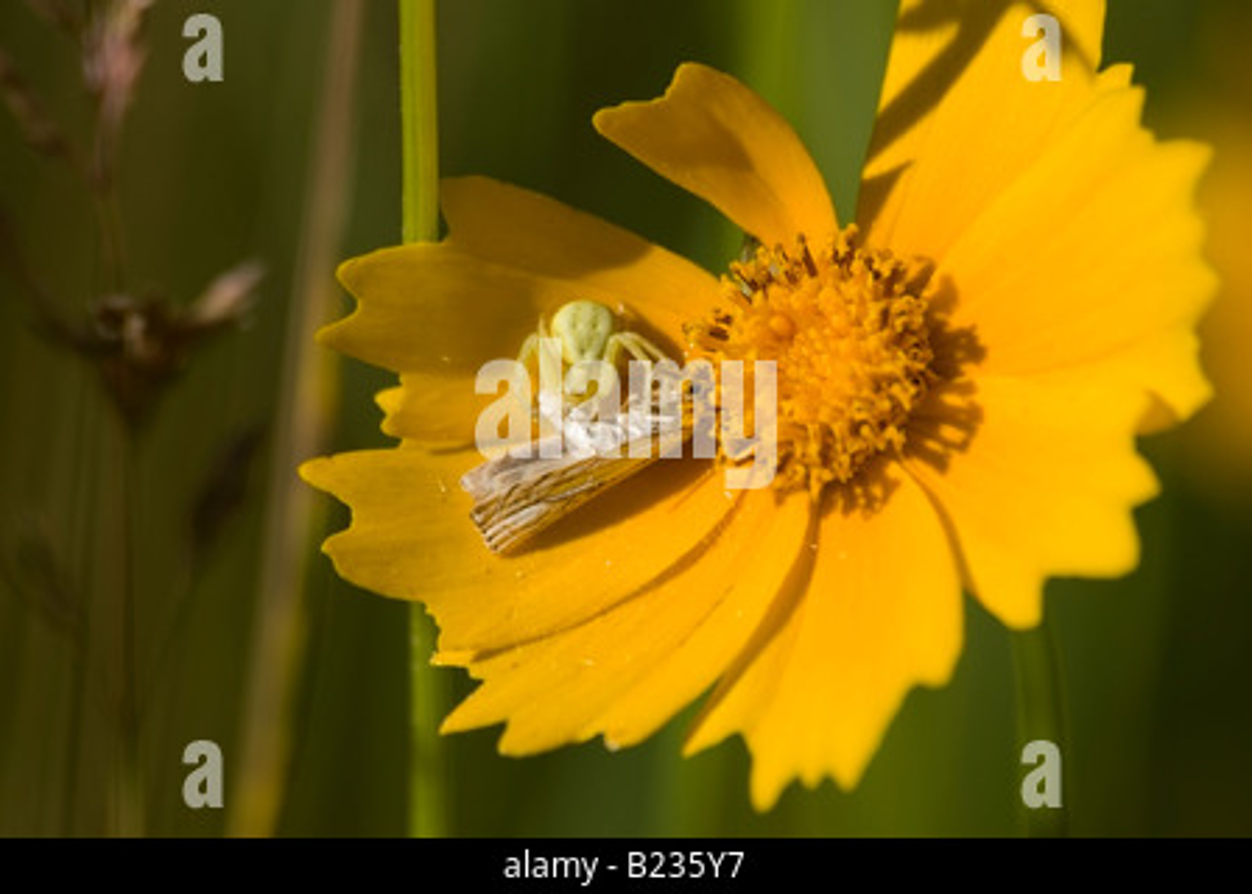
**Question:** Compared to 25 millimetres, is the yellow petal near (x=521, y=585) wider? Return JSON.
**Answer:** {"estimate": false}

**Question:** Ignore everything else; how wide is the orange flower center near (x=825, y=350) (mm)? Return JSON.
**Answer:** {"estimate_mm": 12}

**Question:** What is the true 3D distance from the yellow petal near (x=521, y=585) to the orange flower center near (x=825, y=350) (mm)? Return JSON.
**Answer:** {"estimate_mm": 20}

